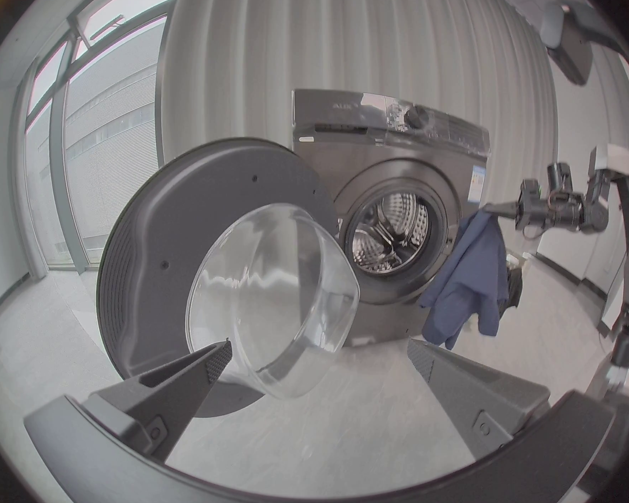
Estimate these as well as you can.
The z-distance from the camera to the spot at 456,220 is 491 millimeters.
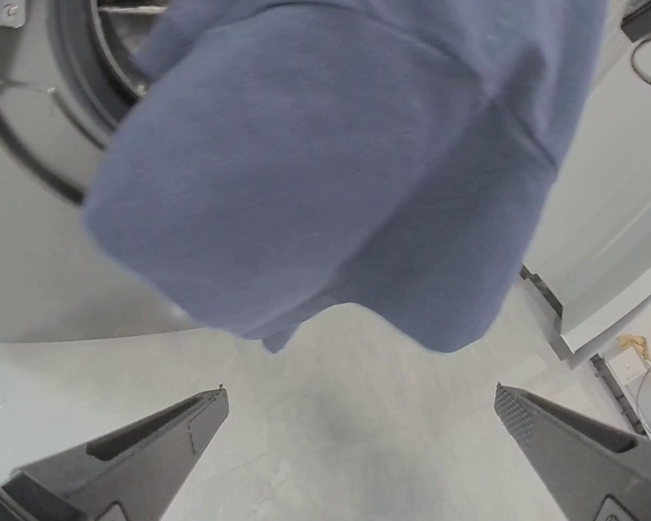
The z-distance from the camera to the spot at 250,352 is 494 millimeters.
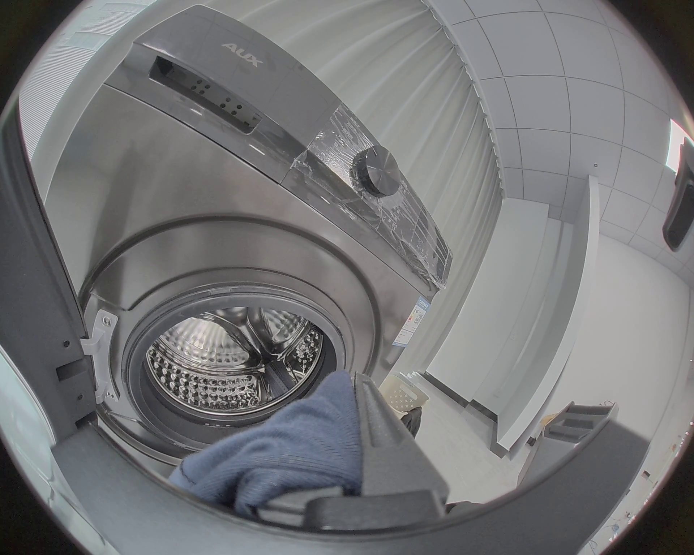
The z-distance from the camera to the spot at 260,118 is 117 millimeters.
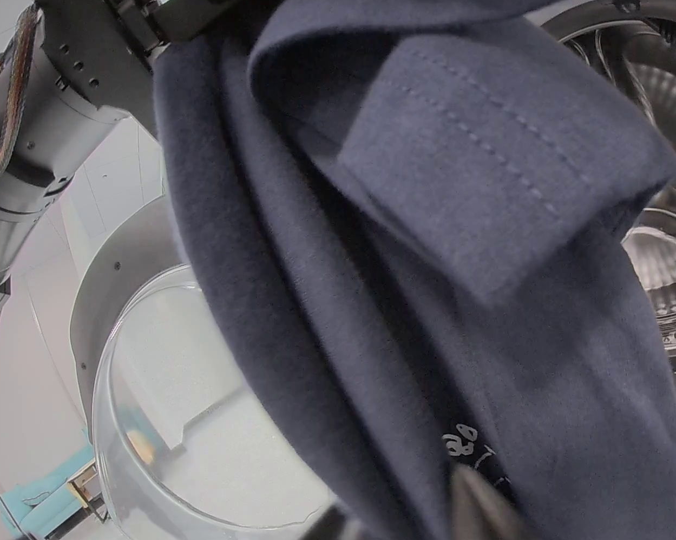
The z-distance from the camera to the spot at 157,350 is 265 millimeters.
